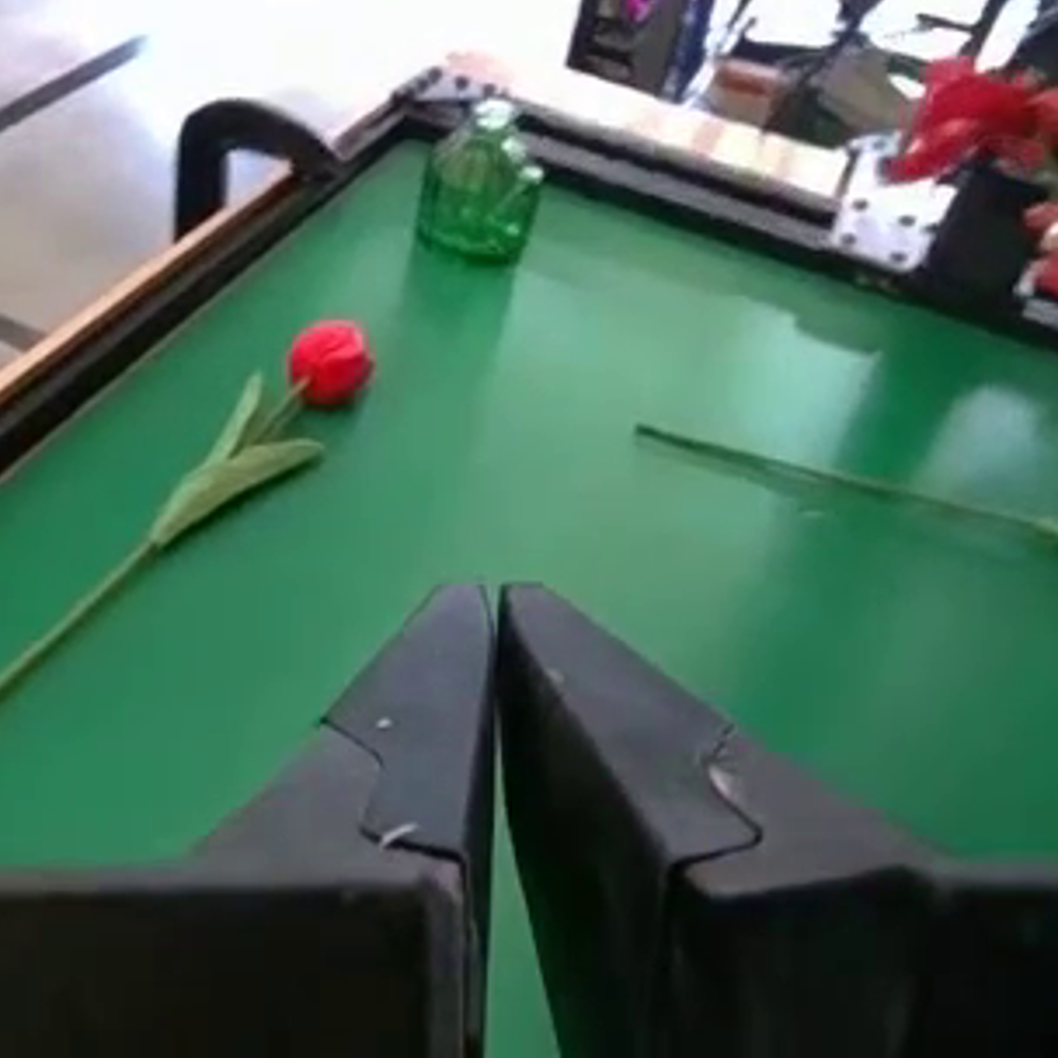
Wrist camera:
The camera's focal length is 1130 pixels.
### I need the width of the small green vase seen at [482, 182].
6.4 centimetres

### Tell me the actual length of the small green vase seen at [482, 182].
9.2 centimetres

### How far into the scene is the small green vase seen at [482, 182], counting from the camera?
62.1 centimetres

